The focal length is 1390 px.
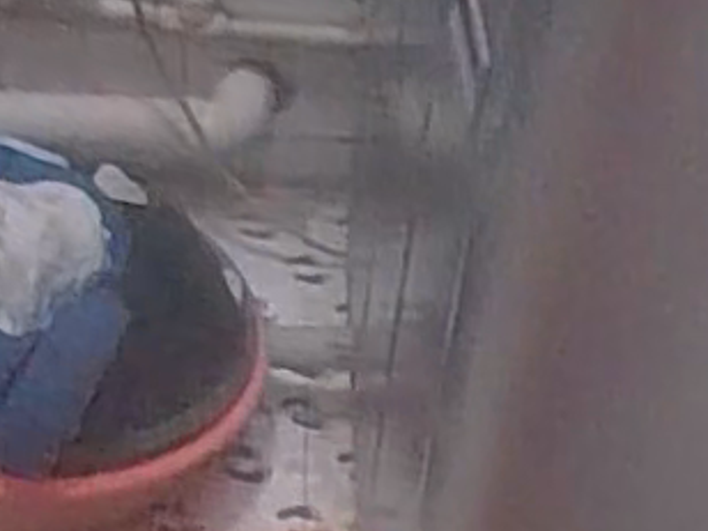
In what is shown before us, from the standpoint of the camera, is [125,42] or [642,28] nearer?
[642,28]

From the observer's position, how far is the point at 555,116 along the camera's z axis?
3.953 ft

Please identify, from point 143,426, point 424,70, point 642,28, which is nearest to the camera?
point 143,426

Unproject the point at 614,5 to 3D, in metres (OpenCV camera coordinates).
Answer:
(0.203, -0.202, 1.101)

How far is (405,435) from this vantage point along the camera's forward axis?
112.8 centimetres

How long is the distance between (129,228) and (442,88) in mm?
378

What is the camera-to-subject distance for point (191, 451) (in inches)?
38.29

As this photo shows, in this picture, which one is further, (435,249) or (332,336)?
(435,249)

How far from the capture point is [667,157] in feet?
3.78

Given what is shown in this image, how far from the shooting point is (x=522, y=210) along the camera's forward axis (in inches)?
49.70

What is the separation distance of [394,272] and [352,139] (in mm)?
135

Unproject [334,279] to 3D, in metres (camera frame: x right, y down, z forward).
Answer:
(-0.018, 0.013, 1.286)

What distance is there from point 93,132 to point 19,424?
431 millimetres

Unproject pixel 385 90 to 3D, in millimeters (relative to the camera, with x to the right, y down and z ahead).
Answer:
(28, -159, 1285)

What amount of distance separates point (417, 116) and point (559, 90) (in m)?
0.14

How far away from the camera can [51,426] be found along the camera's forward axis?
0.92m

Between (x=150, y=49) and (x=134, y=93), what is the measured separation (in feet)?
0.14

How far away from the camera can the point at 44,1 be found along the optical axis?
1.25 m

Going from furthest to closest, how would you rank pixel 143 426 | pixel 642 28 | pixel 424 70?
pixel 424 70, pixel 642 28, pixel 143 426

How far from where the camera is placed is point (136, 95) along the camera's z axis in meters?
1.26

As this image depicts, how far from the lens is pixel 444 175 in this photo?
1.30 metres

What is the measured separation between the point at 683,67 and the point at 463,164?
254 millimetres

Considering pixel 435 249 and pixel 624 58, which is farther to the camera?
pixel 435 249
